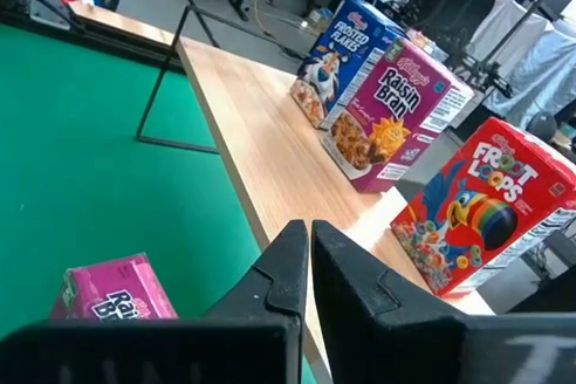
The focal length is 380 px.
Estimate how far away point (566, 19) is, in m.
3.974
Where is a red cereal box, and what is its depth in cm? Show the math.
Pixel: (509, 190)
Opposite edges: (448, 162), (524, 250)
Size in pixels = √((524 - 448)² + (250 - 162)²) = 116 px
Real size ≈ 7.9 cm
Distance = focal length × real size / size in pixels = 380 × 7.9 / 116 = 25.9 cm
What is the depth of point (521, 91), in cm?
389.0
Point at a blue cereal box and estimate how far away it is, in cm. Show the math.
Pixel: (356, 39)
Opposite edges: (301, 108), (378, 12)
Size in pixels = √((378 - 301)² + (108 - 12)²) = 123 px
Real size ≈ 12.2 cm
Distance = focal length × real size / size in pixels = 380 × 12.2 / 123 = 37.7 cm
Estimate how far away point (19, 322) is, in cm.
26.4
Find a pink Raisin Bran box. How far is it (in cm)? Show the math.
Pixel: (411, 97)
Opposite edges: (344, 172), (438, 62)
Size in pixels = √((438 - 344)² + (172 - 62)²) = 145 px
Real size ≈ 12.1 cm
Distance = focal length × real size / size in pixels = 380 × 12.1 / 145 = 31.7 cm
